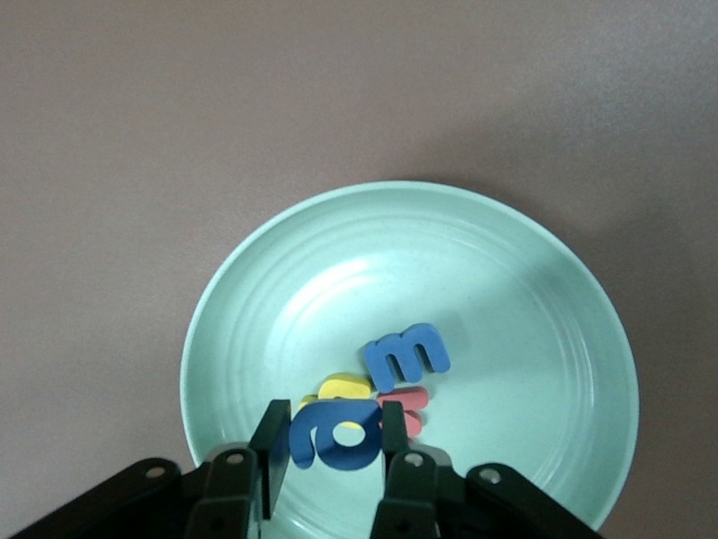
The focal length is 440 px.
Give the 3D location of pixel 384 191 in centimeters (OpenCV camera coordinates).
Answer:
(0.9, -3.4, 17.9)

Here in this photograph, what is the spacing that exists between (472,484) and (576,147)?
0.153m

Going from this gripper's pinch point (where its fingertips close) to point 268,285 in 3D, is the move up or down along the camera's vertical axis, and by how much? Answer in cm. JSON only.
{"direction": "up", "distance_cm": 5.7}

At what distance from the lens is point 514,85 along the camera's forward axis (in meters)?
0.191

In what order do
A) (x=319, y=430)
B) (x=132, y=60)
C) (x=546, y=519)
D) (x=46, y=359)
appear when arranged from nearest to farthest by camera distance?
(x=546, y=519) → (x=319, y=430) → (x=132, y=60) → (x=46, y=359)

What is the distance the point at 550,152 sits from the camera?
193 mm

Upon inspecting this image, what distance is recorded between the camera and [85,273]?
230 millimetres

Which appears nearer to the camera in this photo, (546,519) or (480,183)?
(546,519)

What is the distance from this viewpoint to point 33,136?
0.223 m

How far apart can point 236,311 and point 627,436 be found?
7.11 inches

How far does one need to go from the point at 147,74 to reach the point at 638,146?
231mm

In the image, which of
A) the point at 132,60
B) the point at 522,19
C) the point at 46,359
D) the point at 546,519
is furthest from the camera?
the point at 46,359

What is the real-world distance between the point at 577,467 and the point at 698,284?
99 mm

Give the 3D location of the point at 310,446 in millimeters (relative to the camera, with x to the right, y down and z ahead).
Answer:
(-18, 58, 146)

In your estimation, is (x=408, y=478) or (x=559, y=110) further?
(x=559, y=110)

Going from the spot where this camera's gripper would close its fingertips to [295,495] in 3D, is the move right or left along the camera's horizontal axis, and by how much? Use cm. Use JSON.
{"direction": "left", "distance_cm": 2.5}

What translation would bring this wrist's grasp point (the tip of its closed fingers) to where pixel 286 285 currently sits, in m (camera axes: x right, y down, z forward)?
(-0.026, -0.057, 0.045)

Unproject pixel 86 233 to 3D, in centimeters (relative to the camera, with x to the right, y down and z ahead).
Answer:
(-14.5, -2.2, 22.7)

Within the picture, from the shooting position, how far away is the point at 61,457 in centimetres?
24.9

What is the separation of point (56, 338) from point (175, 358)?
70 mm

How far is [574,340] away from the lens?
191mm

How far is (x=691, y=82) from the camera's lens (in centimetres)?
18.2

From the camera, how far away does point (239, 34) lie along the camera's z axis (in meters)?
0.203

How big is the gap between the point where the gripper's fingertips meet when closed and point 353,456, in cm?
2.2

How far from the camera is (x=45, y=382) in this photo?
0.797ft

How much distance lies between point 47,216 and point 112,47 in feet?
0.306

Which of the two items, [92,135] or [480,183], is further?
[92,135]
